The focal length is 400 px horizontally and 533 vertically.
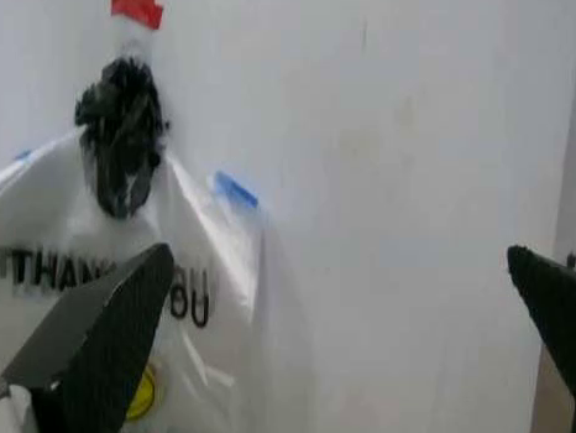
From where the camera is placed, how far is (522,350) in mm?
473

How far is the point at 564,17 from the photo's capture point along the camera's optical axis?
464 mm

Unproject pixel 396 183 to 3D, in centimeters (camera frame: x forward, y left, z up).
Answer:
(46.9, -12.7, 2.8)

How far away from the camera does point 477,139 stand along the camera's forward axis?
46.7 cm

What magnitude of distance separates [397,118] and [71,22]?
0.382m

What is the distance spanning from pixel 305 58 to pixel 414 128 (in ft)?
0.456

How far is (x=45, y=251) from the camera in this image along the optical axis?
45.0 centimetres

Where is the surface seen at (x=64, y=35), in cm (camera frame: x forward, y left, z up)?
(47.1, 25.4, 15.4)

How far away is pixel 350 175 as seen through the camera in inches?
18.45

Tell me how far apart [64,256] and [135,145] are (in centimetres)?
12.4

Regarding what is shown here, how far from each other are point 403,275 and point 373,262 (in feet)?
0.123

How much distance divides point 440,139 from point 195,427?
14.47 inches

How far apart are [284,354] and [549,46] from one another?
41.0cm

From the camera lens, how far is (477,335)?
473 millimetres

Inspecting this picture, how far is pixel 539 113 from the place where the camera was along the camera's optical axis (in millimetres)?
466

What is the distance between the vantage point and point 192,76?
0.468 m

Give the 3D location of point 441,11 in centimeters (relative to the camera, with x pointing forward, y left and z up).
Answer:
(46.3, -17.6, 17.4)

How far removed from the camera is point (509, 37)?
1.521 feet
